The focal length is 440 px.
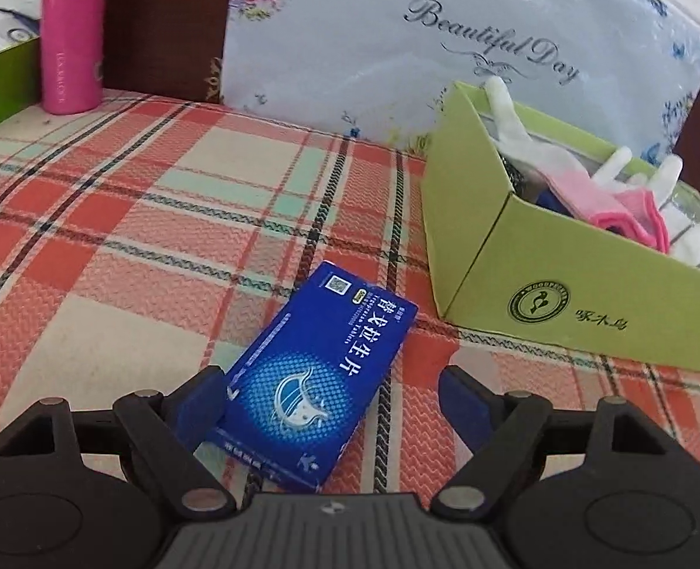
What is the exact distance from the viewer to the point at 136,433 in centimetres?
7.7

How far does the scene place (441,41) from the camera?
0.335 m

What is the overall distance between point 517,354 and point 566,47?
0.952 ft

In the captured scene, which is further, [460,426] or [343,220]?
[343,220]

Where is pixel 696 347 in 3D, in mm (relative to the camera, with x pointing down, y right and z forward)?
(49, 259, 246)

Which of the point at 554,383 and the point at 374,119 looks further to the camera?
the point at 374,119

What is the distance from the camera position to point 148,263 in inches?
8.35

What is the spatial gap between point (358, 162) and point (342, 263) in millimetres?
129

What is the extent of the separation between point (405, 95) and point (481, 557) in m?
0.389

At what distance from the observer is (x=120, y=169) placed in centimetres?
26.3

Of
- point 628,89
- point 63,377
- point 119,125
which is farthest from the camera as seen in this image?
point 628,89

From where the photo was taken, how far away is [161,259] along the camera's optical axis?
0.714ft

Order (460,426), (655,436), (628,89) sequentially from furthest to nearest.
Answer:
1. (628,89)
2. (460,426)
3. (655,436)

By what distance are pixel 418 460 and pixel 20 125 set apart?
393 mm

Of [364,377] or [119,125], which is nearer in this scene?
[364,377]

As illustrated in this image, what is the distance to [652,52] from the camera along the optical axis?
0.307 metres

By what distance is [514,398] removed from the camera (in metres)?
0.102

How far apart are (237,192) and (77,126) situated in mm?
170

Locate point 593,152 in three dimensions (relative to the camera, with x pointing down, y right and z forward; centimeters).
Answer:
(-10.7, 20.4, 31.0)

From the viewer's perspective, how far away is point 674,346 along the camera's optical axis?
0.808 ft

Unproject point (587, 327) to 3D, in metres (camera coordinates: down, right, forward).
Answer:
(0.027, 0.143, 0.234)

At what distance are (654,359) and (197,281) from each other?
308 millimetres

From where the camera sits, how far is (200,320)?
0.199 m
